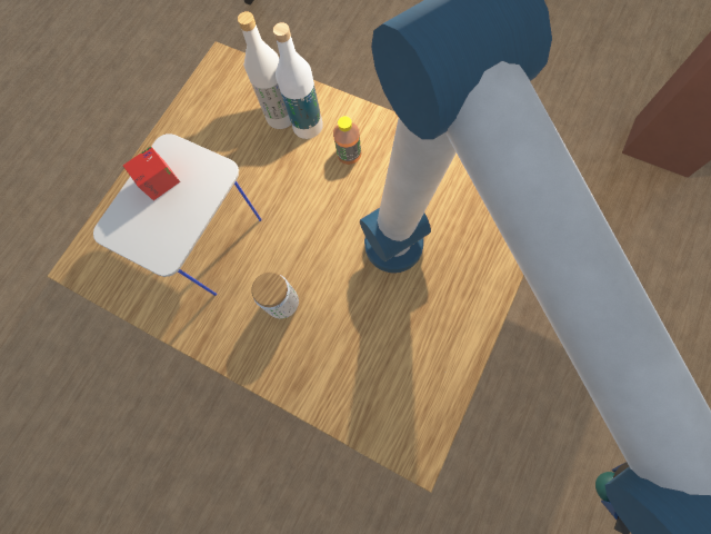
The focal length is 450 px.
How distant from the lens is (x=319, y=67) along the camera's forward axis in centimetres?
212.4

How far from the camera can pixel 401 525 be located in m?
1.534

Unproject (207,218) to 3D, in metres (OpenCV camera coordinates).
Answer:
(-0.269, -0.088, 0.812)

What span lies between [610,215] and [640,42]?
2.919 feet

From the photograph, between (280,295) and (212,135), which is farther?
(212,135)

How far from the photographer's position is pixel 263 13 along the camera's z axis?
2243 millimetres

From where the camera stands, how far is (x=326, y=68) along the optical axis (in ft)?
6.954

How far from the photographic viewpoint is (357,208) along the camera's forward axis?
41.13 inches

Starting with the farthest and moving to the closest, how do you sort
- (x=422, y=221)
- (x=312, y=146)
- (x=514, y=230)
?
(x=312, y=146) → (x=422, y=221) → (x=514, y=230)

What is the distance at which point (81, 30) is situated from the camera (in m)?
2.288

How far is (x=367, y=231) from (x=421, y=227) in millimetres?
109

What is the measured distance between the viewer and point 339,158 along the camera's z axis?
107.5 centimetres

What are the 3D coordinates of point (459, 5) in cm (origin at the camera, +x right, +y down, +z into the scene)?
(7.7, -19.3, 33.1)

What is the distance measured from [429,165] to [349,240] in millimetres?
526

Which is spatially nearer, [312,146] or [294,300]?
[294,300]

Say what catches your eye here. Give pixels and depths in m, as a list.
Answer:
- jar (274, 295): 0.869 m
- box (151, 174): 0.781 m
- bottle (297, 87): 0.932 m

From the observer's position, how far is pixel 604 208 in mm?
1824

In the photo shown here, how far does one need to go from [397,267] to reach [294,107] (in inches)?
16.57
